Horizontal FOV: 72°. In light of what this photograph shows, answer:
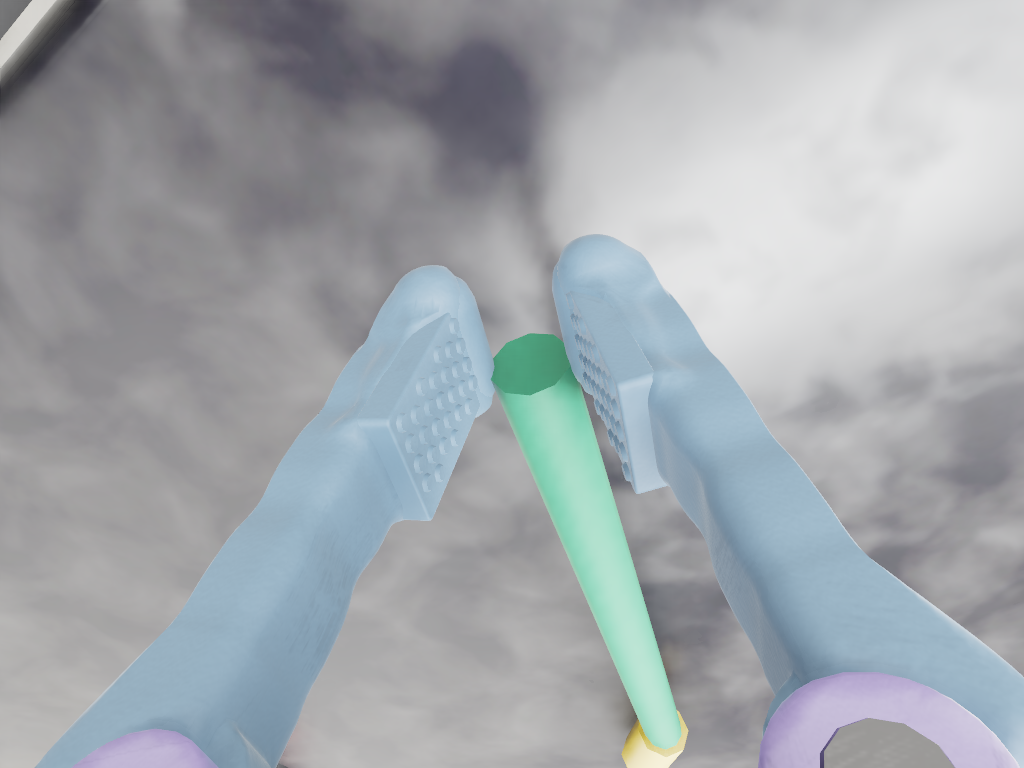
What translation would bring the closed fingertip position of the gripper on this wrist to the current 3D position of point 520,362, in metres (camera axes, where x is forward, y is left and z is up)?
(0.000, 0.001, -0.008)

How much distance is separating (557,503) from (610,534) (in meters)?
0.021

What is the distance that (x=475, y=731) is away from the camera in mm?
354

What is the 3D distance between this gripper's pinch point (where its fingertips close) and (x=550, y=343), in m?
0.007

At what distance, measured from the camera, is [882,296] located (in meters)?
0.199

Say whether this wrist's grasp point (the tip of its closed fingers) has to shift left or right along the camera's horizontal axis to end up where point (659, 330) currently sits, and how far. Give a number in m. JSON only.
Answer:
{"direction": "right", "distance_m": 0.020}

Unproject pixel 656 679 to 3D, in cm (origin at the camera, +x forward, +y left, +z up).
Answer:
(24.5, -5.0, -10.2)

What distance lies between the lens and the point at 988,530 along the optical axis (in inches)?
9.97

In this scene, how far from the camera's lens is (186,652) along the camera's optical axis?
0.078m

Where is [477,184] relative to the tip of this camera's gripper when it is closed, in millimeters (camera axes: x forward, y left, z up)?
(49, 11, 39)

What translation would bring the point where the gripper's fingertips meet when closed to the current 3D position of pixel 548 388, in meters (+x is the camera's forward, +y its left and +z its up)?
(-0.006, -0.004, -0.013)

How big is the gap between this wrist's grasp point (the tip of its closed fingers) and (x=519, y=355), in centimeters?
0.7

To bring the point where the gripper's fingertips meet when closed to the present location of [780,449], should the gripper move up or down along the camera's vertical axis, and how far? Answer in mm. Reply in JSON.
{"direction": "down", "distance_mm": 20}

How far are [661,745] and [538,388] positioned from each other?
0.770ft

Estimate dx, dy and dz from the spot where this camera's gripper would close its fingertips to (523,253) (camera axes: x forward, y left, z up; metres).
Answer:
(0.061, -0.001, 0.024)

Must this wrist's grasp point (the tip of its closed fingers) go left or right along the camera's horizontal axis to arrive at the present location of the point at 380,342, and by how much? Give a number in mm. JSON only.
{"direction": "left", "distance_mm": 24}

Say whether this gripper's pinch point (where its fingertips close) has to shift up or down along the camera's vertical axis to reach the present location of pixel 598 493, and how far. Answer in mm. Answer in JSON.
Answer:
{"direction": "down", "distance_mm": 37}

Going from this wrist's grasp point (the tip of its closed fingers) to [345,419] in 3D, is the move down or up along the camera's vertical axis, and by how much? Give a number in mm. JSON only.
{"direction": "down", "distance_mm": 18}

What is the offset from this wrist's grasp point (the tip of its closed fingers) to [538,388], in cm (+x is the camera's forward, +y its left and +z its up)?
(-0.6, -0.3, -1.3)
